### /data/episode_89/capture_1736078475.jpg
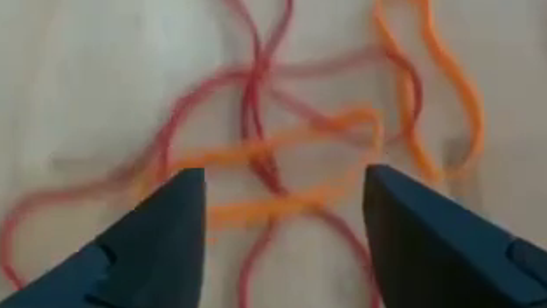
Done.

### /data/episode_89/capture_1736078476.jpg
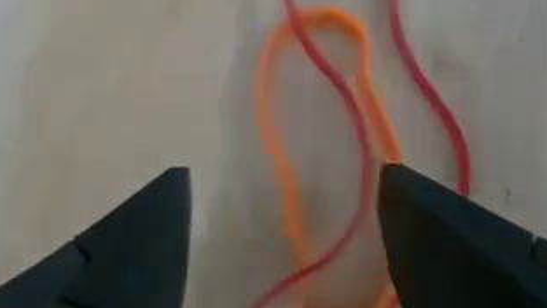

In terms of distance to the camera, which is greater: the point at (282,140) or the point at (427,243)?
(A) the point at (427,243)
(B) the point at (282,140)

(B)

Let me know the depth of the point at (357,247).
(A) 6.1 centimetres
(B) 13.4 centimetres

(B)

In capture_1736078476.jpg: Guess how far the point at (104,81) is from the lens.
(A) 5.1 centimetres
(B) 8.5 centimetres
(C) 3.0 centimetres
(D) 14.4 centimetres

(D)

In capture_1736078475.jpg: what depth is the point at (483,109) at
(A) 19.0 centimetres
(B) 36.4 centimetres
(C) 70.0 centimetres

(A)

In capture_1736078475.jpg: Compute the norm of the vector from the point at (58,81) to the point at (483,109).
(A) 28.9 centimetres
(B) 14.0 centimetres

(B)

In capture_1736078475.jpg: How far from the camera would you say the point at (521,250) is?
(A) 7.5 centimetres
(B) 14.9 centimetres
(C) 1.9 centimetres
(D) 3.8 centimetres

(A)

